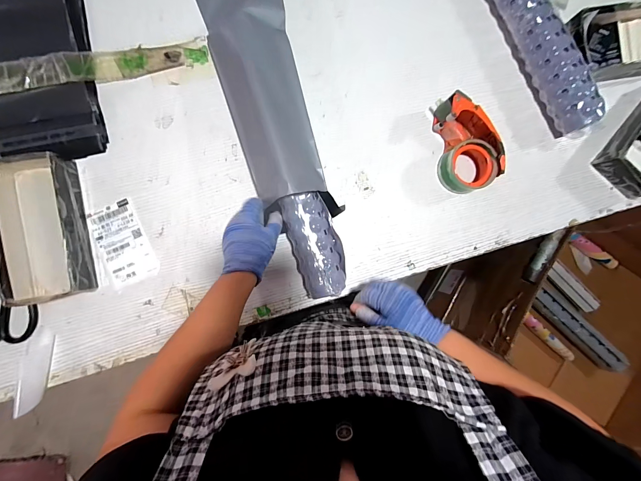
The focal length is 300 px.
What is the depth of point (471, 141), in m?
0.484
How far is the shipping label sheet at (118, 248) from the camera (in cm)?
50.1
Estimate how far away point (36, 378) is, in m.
0.463
